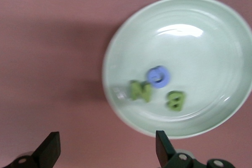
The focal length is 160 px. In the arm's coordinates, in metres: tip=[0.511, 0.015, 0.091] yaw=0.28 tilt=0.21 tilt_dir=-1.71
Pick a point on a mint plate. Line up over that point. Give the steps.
Mint plate: pixel (218, 36)
Going straight down, the gripper lands at: (114, 100)
Error right in the image ≈ 0.138 m
Error up in the image ≈ 0.088 m
Image right, in the arm's axes = (cos(yaw), sin(yaw)) = (cos(0.28), sin(0.28)) = (0.961, 0.276)
Image up, in the arm's axes = (-sin(yaw), cos(yaw)) = (-0.276, 0.961)
Move = error right × image right + error up × image up = 0.138 × (0.961, 0.276) + 0.088 × (-0.276, 0.961) = (0.108, 0.123) m
Target = tip + move = (0.511, 0.015) + (0.108, 0.123) = (0.619, 0.138) m
Length of the move = √(0.108² + 0.123²) = 0.164 m
Lined up to begin with (within 0.02 m)? 0.164 ≥ 0.02, so no
